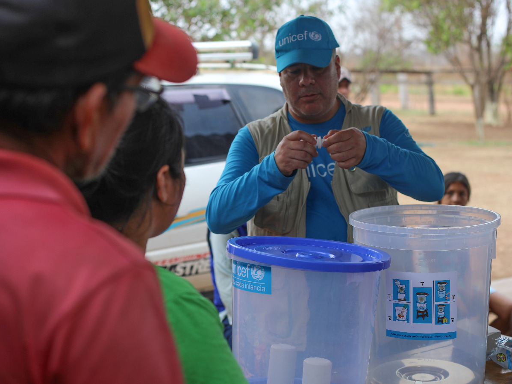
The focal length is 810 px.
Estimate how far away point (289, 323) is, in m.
1.615
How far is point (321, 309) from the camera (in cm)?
160.0
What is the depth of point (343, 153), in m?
1.953
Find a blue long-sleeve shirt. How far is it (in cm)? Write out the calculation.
Position in the image: (320, 202)
Opposite edges: (210, 198), (431, 159)
Apparent size = √((431 − 210)² + (198 − 159)²) = 224 px
Actual size ≈ 59.3 cm
Distance from the camera = focal length × actual size / apparent size = 810 × 59.3 / 224 = 214.4 cm
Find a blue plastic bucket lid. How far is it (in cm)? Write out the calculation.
Position in the image: (309, 253)
Opposite edges: (227, 245), (389, 261)
Apparent size = √((389 − 227)² + (261 − 245)²) = 163 px
Actual size ≈ 34.2 cm
Distance from the camera = focal length × actual size / apparent size = 810 × 34.2 / 163 = 170.0 cm
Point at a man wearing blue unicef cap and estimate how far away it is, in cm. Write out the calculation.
Position in the image: (318, 149)
Opposite edges: (226, 233), (357, 105)
Apparent size = √((357 − 226)² + (233 − 105)²) = 183 px
Actual size ≈ 49.0 cm
Distance from the camera = focal length × actual size / apparent size = 810 × 49.0 / 183 = 216.9 cm
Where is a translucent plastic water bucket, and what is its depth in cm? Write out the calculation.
Position in the image: (303, 308)
Opposite edges: (242, 237), (363, 382)
Apparent size = √((363 − 242)² + (382 − 237)²) = 189 px
Actual size ≈ 37.9 cm
Distance from the camera = focal length × actual size / apparent size = 810 × 37.9 / 189 = 162.4 cm
